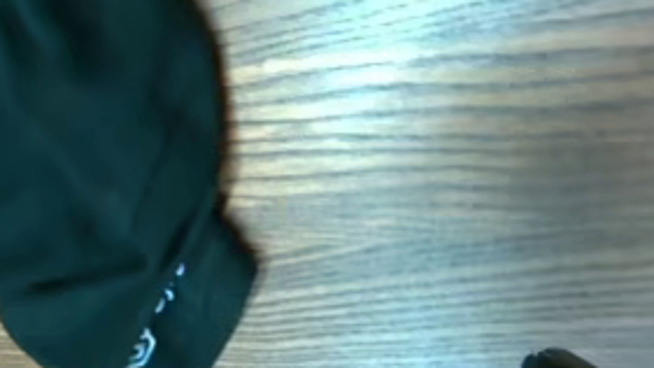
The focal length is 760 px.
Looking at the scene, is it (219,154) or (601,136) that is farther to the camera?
(219,154)

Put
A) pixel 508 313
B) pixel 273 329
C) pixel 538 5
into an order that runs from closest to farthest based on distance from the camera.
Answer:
1. pixel 538 5
2. pixel 508 313
3. pixel 273 329

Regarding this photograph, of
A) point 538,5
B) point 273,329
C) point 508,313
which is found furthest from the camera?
point 273,329

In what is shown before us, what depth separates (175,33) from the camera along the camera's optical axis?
284 mm

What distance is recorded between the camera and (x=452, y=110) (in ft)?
0.889

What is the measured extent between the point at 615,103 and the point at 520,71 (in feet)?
0.100

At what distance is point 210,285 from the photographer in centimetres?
30.8

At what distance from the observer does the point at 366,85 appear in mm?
276

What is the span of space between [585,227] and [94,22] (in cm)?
19.6

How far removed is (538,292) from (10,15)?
233mm

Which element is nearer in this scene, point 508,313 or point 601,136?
point 601,136

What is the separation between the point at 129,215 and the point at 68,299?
1.76 inches

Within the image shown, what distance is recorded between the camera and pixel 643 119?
0.844 feet

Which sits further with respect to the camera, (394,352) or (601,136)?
(394,352)

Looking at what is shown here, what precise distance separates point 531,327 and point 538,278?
0.018 m

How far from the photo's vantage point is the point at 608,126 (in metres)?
0.260

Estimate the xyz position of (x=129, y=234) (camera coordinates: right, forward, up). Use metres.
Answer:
(-0.082, 0.307, -0.021)

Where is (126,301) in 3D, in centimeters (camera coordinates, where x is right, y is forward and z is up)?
(-8.3, 31.0, -4.9)

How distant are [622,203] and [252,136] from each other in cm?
12.9

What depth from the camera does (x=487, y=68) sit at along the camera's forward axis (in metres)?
0.264

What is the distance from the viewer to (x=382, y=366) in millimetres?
304

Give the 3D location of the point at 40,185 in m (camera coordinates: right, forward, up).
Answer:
(-0.125, 0.316, -0.001)

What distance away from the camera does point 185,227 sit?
303mm
